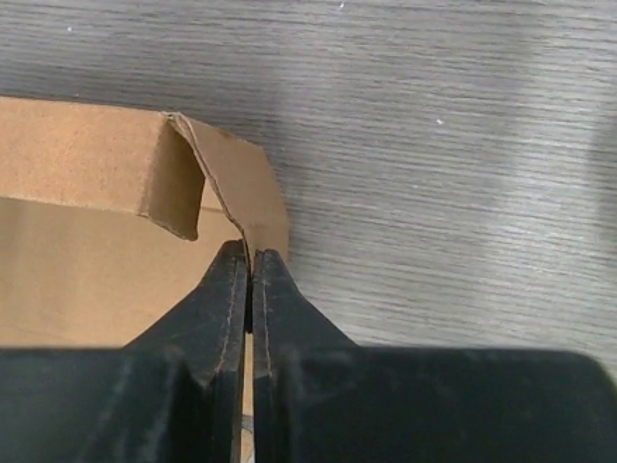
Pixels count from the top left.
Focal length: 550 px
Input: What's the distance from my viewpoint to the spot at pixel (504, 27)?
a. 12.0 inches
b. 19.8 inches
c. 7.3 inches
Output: c.
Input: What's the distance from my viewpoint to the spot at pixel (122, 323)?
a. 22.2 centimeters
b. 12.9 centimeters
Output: a.
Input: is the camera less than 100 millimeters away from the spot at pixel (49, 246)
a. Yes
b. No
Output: b.
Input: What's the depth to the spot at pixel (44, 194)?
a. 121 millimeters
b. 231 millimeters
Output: a.
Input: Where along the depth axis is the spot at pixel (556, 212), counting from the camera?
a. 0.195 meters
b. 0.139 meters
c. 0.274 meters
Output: a.
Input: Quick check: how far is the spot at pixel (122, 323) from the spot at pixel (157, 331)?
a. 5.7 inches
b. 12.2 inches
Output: a.
